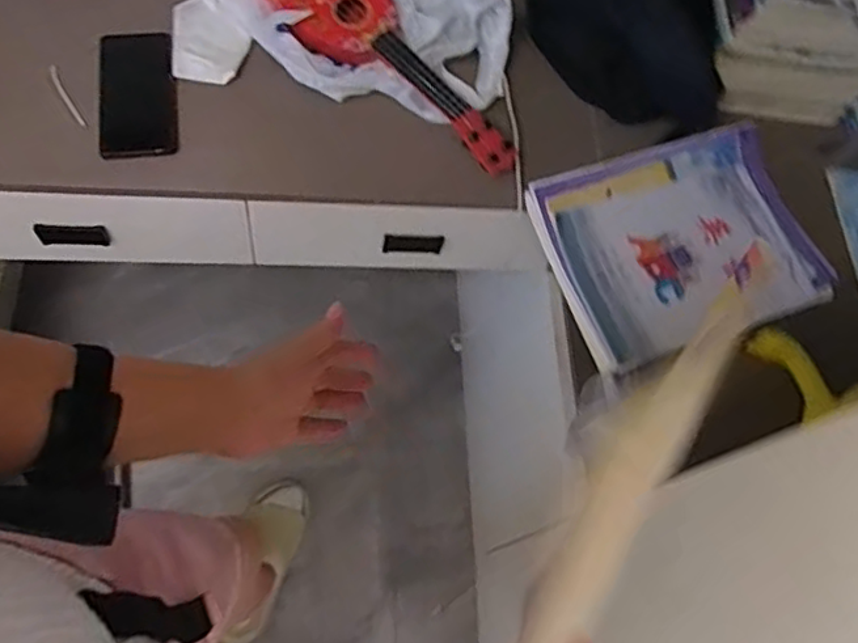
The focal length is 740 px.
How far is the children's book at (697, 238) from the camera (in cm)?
84.0
